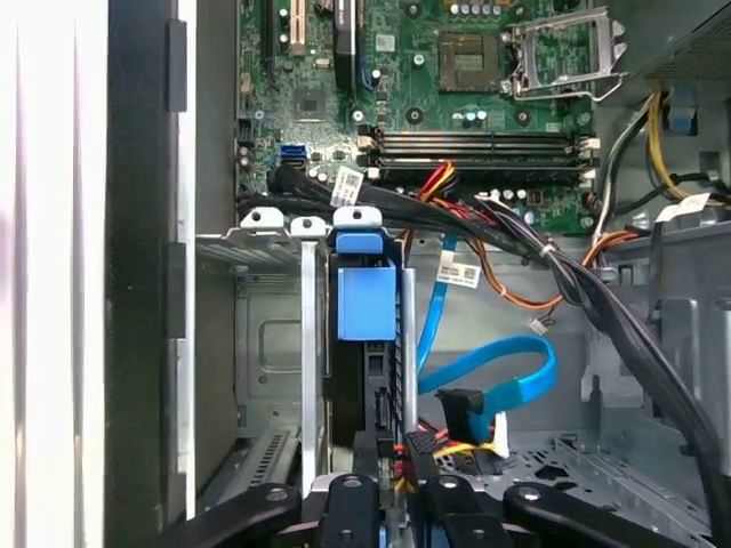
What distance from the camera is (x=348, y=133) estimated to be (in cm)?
30.7

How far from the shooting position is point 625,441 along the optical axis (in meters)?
0.285

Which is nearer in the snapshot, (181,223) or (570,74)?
(181,223)

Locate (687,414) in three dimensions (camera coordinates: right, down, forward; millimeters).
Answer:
(139, 58, 192)

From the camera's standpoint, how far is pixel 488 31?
1.026 ft

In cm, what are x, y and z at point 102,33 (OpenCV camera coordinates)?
(-18.6, -17.6, 32.1)

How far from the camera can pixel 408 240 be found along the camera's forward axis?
0.846ft

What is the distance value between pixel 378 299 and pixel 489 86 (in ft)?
0.718

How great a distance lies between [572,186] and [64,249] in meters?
0.358

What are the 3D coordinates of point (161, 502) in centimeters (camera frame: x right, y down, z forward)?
(-6.4, 7.2, 14.3)

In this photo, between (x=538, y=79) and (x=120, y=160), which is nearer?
(x=120, y=160)

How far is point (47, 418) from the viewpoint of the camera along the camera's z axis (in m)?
0.312

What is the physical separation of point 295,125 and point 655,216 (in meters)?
0.261

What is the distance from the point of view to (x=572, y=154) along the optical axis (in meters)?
0.302

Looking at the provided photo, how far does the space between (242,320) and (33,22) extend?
0.259 metres

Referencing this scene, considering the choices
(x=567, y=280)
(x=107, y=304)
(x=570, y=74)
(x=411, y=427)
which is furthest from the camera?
(x=570, y=74)

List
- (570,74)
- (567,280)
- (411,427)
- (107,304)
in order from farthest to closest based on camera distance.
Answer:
(570,74) > (567,280) > (411,427) > (107,304)

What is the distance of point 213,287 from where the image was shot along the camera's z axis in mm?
253

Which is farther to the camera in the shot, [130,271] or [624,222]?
[624,222]

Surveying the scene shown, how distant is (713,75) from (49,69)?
44.5 centimetres

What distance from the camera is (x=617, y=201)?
321 mm

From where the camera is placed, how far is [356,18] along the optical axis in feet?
0.792

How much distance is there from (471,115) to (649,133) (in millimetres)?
117
